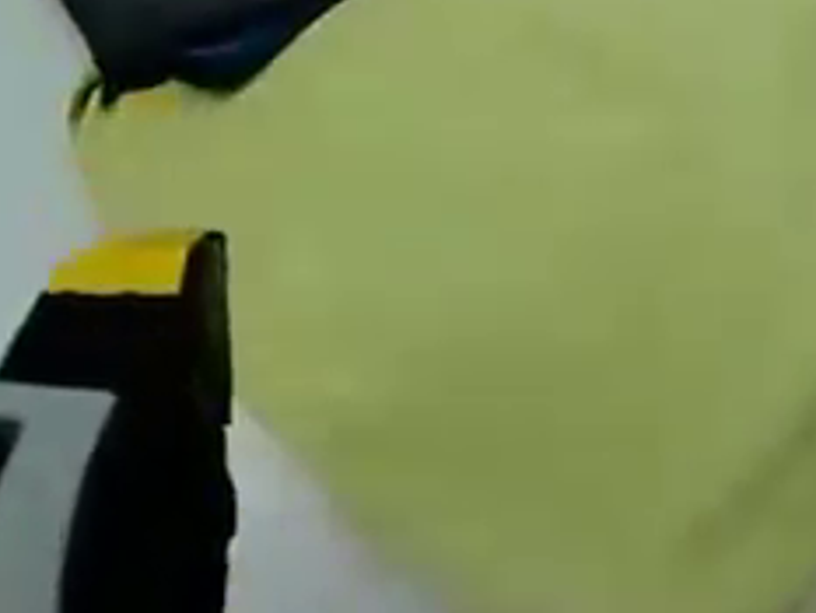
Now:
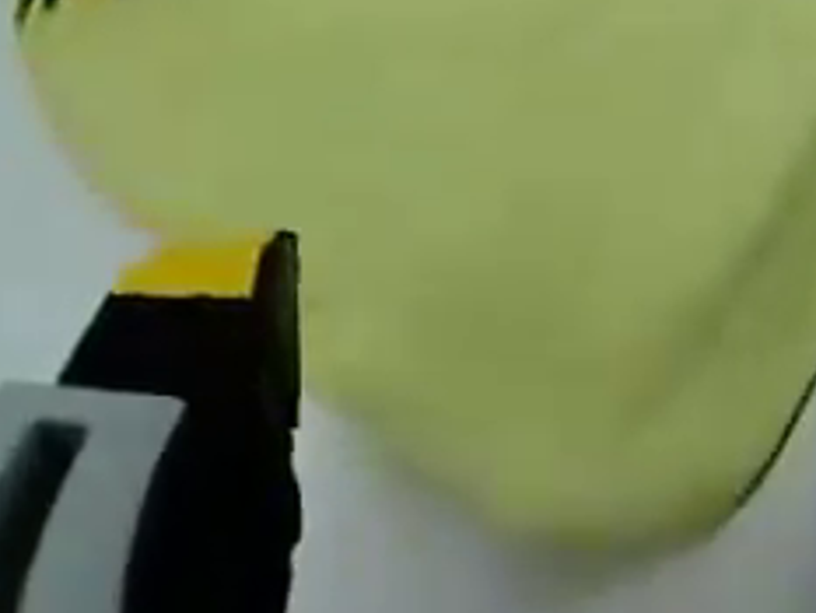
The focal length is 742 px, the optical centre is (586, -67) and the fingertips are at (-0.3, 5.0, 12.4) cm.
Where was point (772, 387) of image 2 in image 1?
[810, 549]
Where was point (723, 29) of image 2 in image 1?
[786, 210]
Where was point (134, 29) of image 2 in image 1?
[196, 149]
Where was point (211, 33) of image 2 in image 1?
[276, 162]
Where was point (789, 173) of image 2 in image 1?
out of view
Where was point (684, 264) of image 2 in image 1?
[739, 437]
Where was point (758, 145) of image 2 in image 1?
[811, 326]
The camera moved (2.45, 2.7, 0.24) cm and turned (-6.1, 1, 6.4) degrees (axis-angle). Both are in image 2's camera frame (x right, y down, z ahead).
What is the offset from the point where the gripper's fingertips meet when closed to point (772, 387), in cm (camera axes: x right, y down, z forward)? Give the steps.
Same point in image 1: (810, 549)
Lens distortion: too large to triangulate
Depth ≈ 14.0 cm
Right of the camera ≈ 4.2 cm
Down from the camera ≈ 10.2 cm
From the fingertips = (right, down, depth) - fingertips = (4.2, 10.2, 14.0) - (-0.3, 5.0, 12.4) = (4.5, 5.2, 1.6) cm
Between the fingers? no
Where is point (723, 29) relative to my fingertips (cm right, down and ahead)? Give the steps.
Same point in image 1: (786, 210)
Lens distortion: too large to triangulate
Depth ≈ 21.4 cm
Right of the camera = (x - centre x) * depth / focal length = (723 - 586) * 21.4 / 742 = 4.0 cm
Down from the camera = (y - centre y) * depth / focal length = (29 - (-67)) * 21.4 / 742 = 2.8 cm
From the fingertips = (right, down, depth) - fingertips = (4.0, 2.8, 21.4) - (-0.3, 5.0, 12.4) = (4.3, -2.2, 9.0) cm
Between the fingers? no
